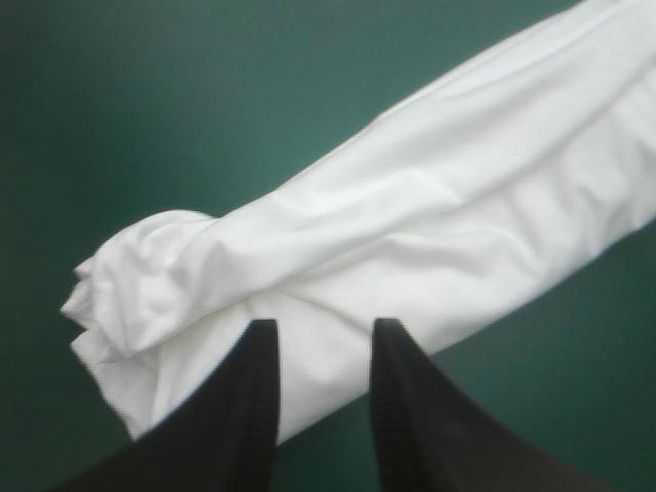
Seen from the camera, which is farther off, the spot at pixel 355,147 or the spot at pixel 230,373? The spot at pixel 355,147
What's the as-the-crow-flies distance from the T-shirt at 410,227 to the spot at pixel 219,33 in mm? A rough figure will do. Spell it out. One hundred eighty millimetres
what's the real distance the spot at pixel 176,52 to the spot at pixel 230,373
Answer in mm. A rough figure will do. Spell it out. Two hundred ninety-five millimetres
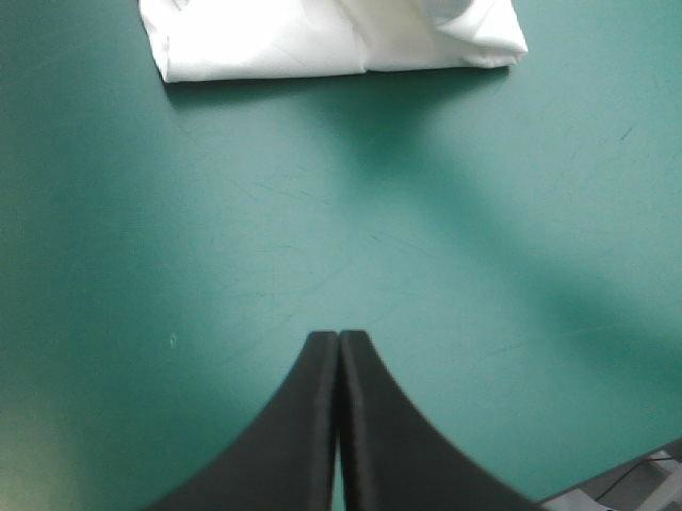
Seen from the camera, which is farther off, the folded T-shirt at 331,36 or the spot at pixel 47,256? The folded T-shirt at 331,36
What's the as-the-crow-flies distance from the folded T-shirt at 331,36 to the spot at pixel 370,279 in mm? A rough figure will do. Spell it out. One hundred eighty-four millimetres
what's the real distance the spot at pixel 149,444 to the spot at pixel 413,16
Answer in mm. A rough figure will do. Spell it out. Three hundred forty-nine millimetres
